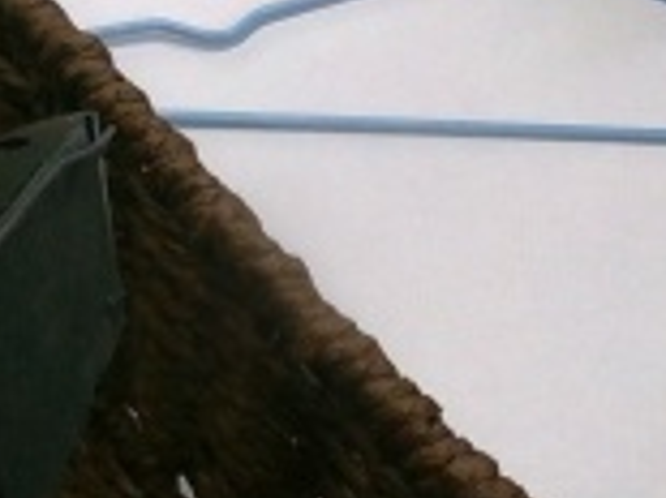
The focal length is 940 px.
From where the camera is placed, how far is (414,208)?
0.299 metres

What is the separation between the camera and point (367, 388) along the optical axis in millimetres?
125

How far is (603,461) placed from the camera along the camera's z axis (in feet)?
0.857

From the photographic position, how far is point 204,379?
168mm

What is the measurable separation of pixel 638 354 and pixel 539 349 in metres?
0.033

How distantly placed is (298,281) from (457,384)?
0.145 meters

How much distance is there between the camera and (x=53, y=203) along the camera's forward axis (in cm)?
9.5

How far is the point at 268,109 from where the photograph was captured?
0.310 metres

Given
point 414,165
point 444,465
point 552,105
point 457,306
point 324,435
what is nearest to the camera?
point 444,465

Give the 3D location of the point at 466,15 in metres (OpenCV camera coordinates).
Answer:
(0.051, -0.089, 0.357)

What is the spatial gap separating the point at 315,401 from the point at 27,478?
5.7 centimetres

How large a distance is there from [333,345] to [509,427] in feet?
0.484

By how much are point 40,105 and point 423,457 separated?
0.303ft

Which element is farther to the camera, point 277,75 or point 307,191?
point 277,75

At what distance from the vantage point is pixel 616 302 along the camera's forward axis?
29.5cm

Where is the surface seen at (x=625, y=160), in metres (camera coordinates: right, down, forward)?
(0.104, -0.031, 0.332)

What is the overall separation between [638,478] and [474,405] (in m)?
0.051

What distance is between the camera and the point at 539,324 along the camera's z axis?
0.283 m

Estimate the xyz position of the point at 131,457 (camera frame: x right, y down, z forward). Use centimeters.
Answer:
(-4.9, 5.1, 22.7)

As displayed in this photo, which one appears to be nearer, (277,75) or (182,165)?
(182,165)

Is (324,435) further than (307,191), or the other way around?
(307,191)

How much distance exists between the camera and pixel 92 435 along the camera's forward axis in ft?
0.761

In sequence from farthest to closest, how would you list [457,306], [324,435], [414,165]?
[414,165] → [457,306] → [324,435]
